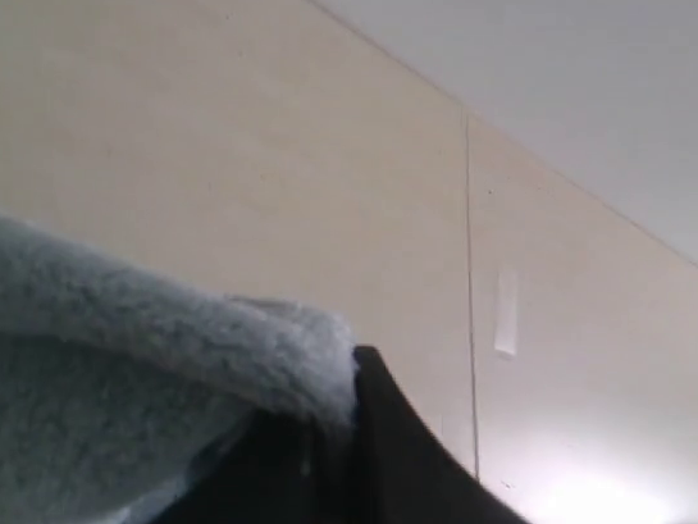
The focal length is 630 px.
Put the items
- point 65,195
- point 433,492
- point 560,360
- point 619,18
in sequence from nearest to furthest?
point 433,492, point 65,195, point 619,18, point 560,360

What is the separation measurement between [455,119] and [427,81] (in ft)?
0.146

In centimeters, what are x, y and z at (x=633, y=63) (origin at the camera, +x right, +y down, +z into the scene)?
(21.1, -14.7, 46.7)

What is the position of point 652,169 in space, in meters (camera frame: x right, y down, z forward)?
(0.295, -0.090, 0.620)

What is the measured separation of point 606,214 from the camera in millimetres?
713

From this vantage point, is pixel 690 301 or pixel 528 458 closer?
pixel 528 458

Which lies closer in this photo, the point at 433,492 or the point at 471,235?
the point at 433,492

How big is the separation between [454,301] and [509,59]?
19.0 centimetres

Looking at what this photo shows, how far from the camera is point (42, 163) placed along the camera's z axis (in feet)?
0.957

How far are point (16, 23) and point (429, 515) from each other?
1.027 feet

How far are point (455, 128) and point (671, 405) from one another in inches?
15.99

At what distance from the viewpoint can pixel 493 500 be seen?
7.3 cm

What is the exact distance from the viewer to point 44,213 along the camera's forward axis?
0.946 feet

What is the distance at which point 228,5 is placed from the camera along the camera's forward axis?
1.279ft

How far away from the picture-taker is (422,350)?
1.482 feet

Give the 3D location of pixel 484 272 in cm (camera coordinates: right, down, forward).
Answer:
(11.2, 0.8, 52.5)

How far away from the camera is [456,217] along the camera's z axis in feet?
1.697

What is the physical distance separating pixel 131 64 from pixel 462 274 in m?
0.293

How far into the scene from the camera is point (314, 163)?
0.417m

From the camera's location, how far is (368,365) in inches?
4.30

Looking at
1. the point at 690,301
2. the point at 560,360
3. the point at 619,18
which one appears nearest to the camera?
the point at 619,18

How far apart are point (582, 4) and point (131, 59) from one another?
286mm

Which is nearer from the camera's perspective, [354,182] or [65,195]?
[65,195]
